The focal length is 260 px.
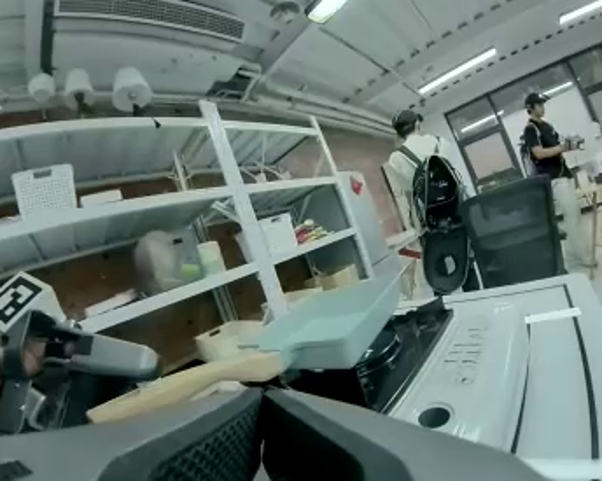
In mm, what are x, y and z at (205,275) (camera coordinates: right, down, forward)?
(-447, 164, 1180)

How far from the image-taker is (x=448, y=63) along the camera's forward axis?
3269 millimetres

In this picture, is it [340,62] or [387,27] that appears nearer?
[387,27]

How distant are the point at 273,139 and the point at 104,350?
1.886m

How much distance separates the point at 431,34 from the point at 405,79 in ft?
2.494

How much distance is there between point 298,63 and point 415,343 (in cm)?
316.1

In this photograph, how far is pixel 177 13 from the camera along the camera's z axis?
1252mm

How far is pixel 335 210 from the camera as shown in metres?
2.196

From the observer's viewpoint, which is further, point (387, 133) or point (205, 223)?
point (387, 133)

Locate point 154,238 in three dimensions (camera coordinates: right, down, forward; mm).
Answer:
(-640, -12, 1054)

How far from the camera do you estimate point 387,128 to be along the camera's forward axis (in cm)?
463.6

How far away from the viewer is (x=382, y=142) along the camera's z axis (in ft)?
16.569

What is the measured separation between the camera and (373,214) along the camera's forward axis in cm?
242.7

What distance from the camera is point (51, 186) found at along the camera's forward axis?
76.7 centimetres

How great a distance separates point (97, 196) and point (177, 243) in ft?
1.297

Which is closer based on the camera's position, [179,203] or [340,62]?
[179,203]

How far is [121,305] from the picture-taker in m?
0.928

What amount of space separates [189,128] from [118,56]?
79.0 centimetres

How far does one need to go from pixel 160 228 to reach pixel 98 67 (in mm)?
1174

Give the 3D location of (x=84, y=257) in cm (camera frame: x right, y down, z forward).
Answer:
(-123.6, 9.0, 122.5)

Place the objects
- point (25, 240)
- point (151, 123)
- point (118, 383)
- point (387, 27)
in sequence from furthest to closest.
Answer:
1. point (387, 27)
2. point (151, 123)
3. point (25, 240)
4. point (118, 383)

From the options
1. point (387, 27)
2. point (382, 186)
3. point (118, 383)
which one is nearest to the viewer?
point (118, 383)

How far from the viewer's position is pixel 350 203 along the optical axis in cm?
217.8
